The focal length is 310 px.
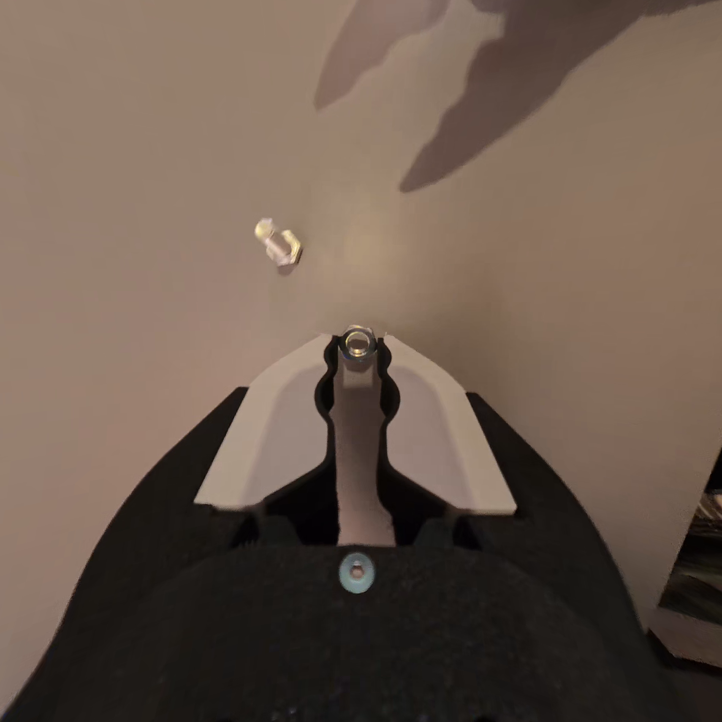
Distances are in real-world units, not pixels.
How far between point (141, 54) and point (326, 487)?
233 millimetres

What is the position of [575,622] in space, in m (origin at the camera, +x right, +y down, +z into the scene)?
(0.031, 0.038, 0.045)

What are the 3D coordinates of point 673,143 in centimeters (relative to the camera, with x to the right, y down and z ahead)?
(16.6, -11.5, 16.3)

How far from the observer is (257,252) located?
0.17 meters

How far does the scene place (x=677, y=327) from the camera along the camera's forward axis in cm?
17.4

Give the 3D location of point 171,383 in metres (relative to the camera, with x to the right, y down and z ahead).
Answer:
(-0.111, 0.014, 0.179)

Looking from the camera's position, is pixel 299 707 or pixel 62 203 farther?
pixel 62 203

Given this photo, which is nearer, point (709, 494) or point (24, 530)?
point (24, 530)

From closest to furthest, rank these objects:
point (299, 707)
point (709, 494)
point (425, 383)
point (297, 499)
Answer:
point (299, 707), point (297, 499), point (425, 383), point (709, 494)

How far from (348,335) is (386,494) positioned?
0.08 meters

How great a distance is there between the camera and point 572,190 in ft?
0.55

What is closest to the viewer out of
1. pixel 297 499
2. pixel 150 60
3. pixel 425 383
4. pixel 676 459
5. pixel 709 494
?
pixel 297 499

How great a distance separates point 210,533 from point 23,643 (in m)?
0.28

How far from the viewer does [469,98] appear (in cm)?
16.1

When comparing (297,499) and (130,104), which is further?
(130,104)

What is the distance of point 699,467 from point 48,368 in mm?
388

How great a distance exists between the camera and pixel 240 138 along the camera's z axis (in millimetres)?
164

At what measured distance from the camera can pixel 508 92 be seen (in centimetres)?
16.1

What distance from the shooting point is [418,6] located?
156mm

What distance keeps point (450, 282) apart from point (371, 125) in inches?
3.65

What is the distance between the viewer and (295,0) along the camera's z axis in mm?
156

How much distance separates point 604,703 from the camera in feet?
0.12

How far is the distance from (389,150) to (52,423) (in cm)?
24.9
